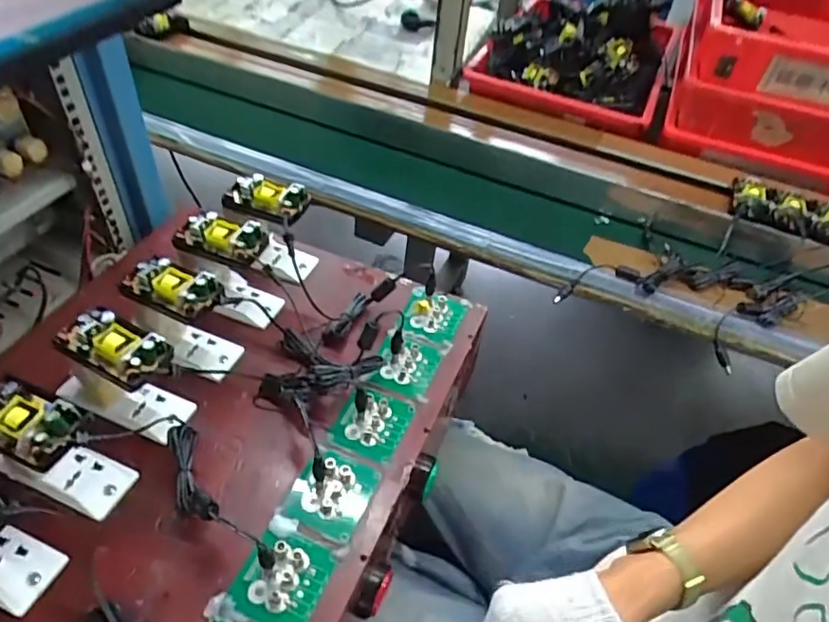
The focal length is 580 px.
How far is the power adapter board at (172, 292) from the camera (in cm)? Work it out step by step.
Edges: (131, 271), (219, 304)
Physical size ≈ 8.3 cm
Size in pixels = √((219 - 131)² + (304 - 271)²) = 94 px
Depth = focal length · physical size / size in pixels = 580 · 8.3 / 94 = 51.2 cm
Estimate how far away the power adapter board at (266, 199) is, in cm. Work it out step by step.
Edges: (228, 188), (308, 208)
Physical size ≈ 8.6 cm
Size in pixels = √((308 - 228)² + (208 - 188)²) = 82 px
Depth = focal length · physical size / size in pixels = 580 · 8.6 / 82 = 60.8 cm
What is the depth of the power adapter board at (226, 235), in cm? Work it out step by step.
Edges: (182, 226), (266, 247)
Physical size ≈ 8.4 cm
Size in pixels = √((266 - 182)² + (247 - 226)²) = 87 px
Depth = focal length · physical size / size in pixels = 580 · 8.4 / 87 = 56.0 cm
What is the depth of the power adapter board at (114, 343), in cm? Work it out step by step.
Edges: (70, 323), (169, 373)
Physical size ≈ 8.8 cm
Size in pixels = √((169 - 70)² + (373 - 323)²) = 111 px
Depth = focal length · physical size / size in pixels = 580 · 8.8 / 111 = 46.0 cm
